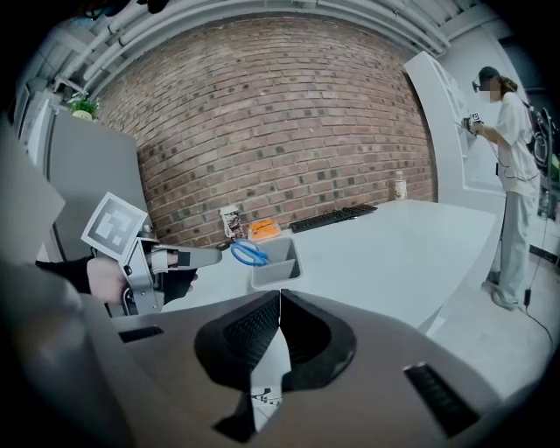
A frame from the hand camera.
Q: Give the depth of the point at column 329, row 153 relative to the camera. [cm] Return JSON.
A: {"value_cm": 63.0}
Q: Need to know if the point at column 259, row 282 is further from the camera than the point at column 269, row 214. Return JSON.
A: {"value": false}
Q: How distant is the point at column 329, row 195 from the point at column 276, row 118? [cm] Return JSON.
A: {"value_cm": 49.1}
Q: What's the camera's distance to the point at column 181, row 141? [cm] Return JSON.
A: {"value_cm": 53.6}
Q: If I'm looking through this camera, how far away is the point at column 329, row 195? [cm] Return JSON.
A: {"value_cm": 68.2}
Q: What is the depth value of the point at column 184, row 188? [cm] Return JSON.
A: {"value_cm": 59.8}
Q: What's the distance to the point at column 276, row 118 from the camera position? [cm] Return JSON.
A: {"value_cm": 56.4}
